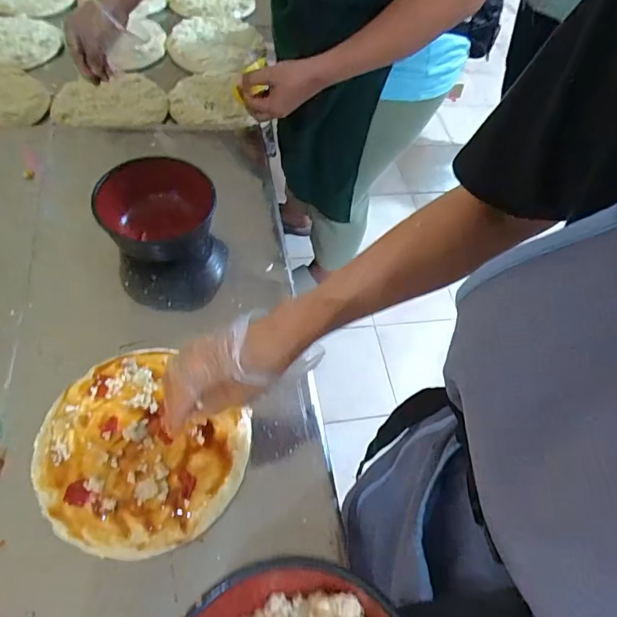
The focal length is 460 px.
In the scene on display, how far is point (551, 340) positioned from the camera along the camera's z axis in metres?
0.196

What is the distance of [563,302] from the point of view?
19.2 cm

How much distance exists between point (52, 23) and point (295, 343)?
1.087m

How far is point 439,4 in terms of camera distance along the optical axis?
60.6 centimetres

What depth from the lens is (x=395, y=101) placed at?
0.825m

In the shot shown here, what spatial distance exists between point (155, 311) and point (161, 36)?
747 mm

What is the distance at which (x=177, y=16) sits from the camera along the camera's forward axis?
1099 millimetres

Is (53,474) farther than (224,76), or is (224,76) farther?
(224,76)

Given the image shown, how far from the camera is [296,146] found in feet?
3.016

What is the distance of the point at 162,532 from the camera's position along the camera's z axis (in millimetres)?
409

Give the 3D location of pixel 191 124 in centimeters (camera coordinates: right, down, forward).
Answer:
(-21.2, -33.4, 83.3)

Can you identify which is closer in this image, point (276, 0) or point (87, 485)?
point (87, 485)

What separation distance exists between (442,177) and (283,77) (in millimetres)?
1409

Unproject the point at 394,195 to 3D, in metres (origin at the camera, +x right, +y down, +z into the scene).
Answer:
(0.336, -0.442, 1.805)

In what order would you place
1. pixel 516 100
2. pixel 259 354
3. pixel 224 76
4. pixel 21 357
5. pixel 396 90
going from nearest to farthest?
pixel 516 100 < pixel 259 354 < pixel 21 357 < pixel 396 90 < pixel 224 76

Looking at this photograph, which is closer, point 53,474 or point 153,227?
point 53,474

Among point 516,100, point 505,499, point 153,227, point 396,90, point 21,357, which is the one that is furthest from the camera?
point 396,90

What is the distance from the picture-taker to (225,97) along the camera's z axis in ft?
2.880

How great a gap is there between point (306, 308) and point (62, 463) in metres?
0.273

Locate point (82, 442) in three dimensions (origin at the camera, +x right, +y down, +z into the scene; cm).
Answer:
(-21.4, 12.8, 43.6)

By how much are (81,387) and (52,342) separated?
0.113 meters

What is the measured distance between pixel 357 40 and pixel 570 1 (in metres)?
1.140

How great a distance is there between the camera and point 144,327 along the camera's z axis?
0.596 m
